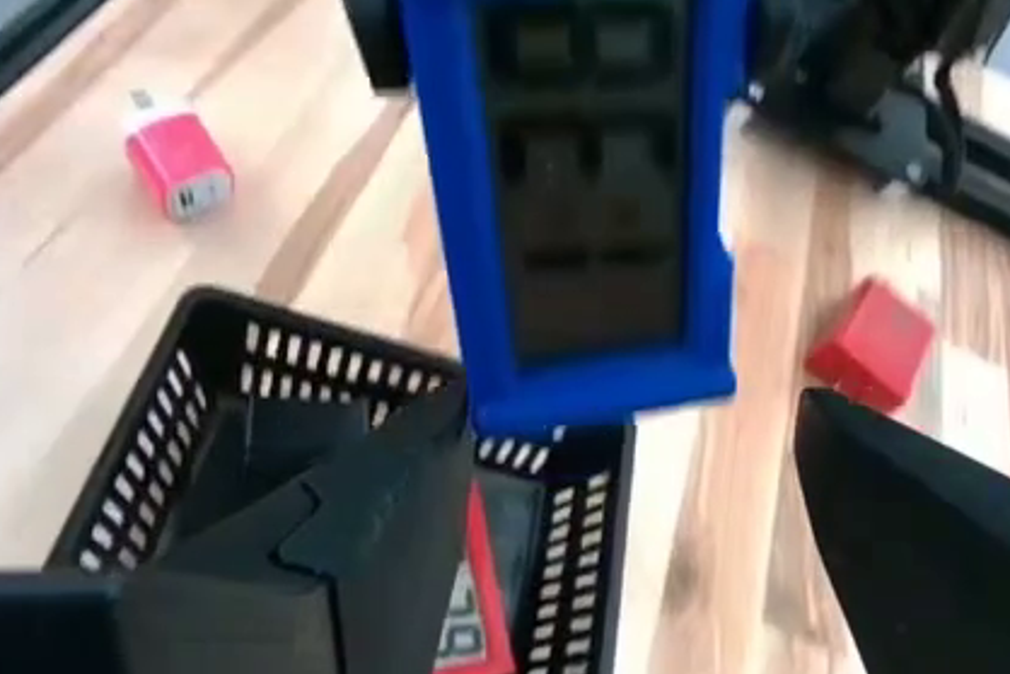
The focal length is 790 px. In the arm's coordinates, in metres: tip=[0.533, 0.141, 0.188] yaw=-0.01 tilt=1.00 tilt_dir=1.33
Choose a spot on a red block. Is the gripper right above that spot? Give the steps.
Red block: at (866, 356)
Where the gripper would land: (638, 418)
Error right in the image ≈ 0.199 m
Error up in the image ≈ 0.134 m
Image right, in the arm's axes = (cos(yaw), sin(yaw)) = (cos(-0.01), sin(-0.01)) = (1.000, -0.010)
Image up, in the arm's axes = (-sin(yaw), cos(yaw)) = (0.010, 1.000)
Move = error right · image right + error up · image up = 0.199 · (1.000, -0.010) + 0.134 · (0.010, 1.000) = (0.200, 0.132) m
Goal = tip + move = (0.533, 0.141) + (0.200, 0.132) = (0.733, 0.273) m
Distance to move = √(0.200² + 0.132²) = 0.240 m
Lined up (within 0.02 m)? 0.240 ≥ 0.02, so no
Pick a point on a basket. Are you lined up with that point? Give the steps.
Basket: at (238, 349)
Where the gripper would land: (638, 418)
Error right in the image ≈ -0.070 m
Error up in the image ≈ 0.083 m
Image right, in the arm's axes = (cos(yaw), sin(yaw)) = (cos(-0.01), sin(-0.01)) = (1.000, -0.010)
Image up, in the arm's axes = (-sin(yaw), cos(yaw)) = (0.010, 1.000)
Move = error right · image right + error up · image up = -0.070 · (1.000, -0.010) + 0.083 · (0.010, 1.000) = (-0.069, 0.084) m
Goal = tip + move = (0.533, 0.141) + (-0.069, 0.084) = (0.464, 0.225) m
Distance to move = √((-0.069)² + 0.084²) = 0.109 m
Lined up (within 0.02 m)? 0.109 ≥ 0.02, so no
